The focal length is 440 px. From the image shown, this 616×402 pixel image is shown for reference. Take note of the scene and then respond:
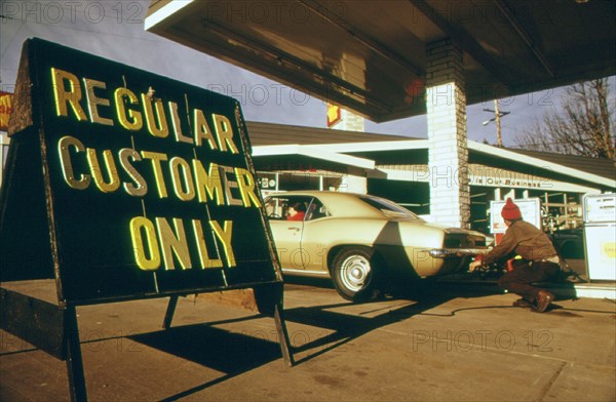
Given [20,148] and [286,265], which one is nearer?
[20,148]

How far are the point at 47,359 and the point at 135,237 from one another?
1500mm

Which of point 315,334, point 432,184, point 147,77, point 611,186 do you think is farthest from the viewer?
point 611,186

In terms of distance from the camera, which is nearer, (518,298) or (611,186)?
(518,298)

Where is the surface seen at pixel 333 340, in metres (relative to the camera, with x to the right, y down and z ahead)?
(0.22, 1.25, 3.90)

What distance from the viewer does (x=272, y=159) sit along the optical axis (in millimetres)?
13289

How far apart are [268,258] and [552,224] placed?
13373mm

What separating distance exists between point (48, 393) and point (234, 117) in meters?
2.26

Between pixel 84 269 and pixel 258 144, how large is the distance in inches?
464

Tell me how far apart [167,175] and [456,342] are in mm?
2859

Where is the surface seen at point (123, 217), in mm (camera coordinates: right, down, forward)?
(-1111, 102, 2639)

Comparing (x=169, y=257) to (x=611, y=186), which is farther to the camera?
(x=611, y=186)

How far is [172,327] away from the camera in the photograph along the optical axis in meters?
4.31

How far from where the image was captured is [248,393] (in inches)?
105

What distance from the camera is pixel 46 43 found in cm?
262

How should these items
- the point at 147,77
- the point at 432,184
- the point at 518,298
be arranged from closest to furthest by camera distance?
the point at 147,77
the point at 518,298
the point at 432,184

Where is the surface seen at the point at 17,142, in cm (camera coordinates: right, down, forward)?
(-176, -36, 266)

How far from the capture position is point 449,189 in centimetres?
919

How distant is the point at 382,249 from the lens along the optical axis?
6.06 metres

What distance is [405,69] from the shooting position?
435 inches

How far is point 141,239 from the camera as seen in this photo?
8.72 ft

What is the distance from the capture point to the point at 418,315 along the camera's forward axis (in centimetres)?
516

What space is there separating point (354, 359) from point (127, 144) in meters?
2.25
